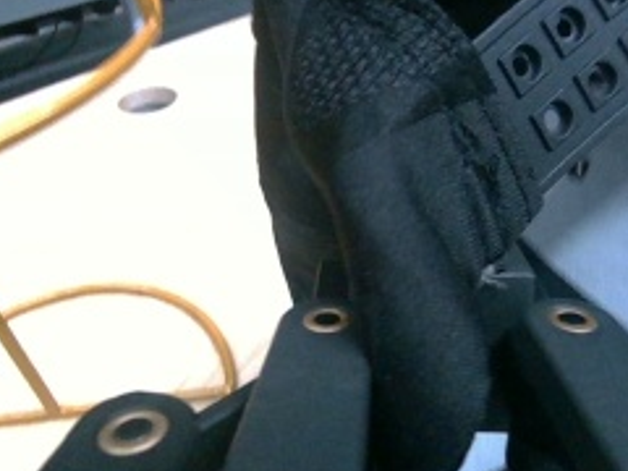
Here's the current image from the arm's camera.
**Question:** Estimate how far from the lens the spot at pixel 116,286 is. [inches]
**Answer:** Roughly 13.0 inches.

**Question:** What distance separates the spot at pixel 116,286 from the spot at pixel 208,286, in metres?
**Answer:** Roughly 0.051 metres.

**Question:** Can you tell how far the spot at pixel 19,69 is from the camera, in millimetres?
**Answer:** Roughly 1918 millimetres.

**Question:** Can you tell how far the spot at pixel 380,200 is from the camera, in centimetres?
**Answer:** Roughly 6.9 centimetres.

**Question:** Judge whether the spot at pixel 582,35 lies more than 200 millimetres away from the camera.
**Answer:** No.

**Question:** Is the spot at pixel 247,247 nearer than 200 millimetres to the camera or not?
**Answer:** No.

